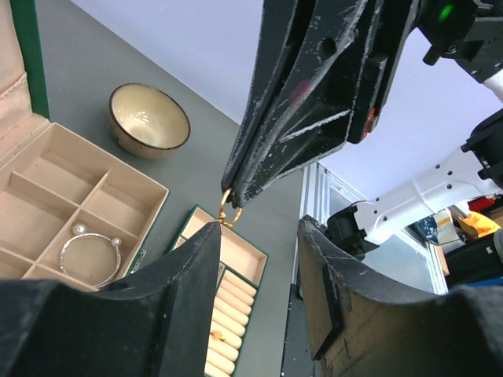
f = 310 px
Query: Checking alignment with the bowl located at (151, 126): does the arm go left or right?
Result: left
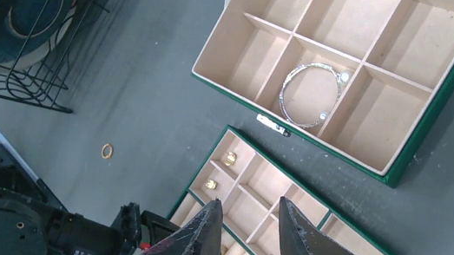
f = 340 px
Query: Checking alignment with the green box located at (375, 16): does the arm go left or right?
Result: right
